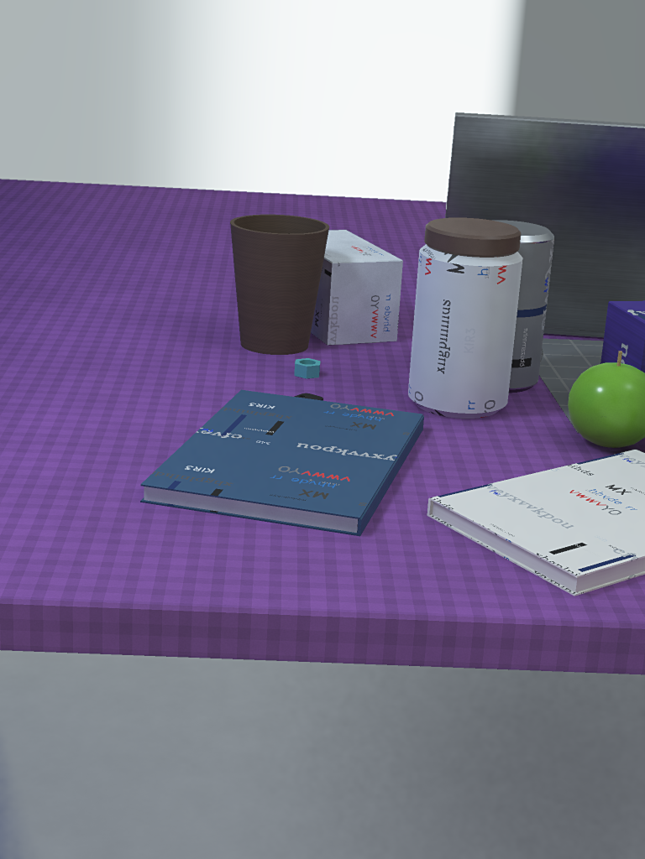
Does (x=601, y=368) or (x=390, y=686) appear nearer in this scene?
(x=601, y=368)

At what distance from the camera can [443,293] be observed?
971mm

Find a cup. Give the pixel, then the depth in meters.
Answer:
(277, 279), 1.097 meters

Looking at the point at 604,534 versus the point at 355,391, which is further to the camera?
the point at 355,391

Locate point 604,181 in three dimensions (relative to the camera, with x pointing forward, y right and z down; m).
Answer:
(1.146, 0.232, -0.204)

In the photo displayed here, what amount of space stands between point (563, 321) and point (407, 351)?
156 millimetres

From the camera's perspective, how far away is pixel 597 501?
83.4cm

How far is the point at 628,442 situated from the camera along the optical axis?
942mm

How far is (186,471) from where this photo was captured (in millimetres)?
844

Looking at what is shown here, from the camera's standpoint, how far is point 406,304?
1.30 m

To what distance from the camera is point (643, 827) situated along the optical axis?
178.5cm

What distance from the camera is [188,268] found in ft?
4.58

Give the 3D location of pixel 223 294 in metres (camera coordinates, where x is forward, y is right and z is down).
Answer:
(1.302, -0.092, -0.126)

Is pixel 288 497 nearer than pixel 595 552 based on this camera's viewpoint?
No

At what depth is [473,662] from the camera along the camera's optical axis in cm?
71.4

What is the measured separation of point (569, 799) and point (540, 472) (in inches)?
42.59

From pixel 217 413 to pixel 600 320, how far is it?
422 mm

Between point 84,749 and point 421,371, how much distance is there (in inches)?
42.37

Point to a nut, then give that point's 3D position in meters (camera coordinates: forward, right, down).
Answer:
[306,368], at (1.067, -0.012, -0.047)
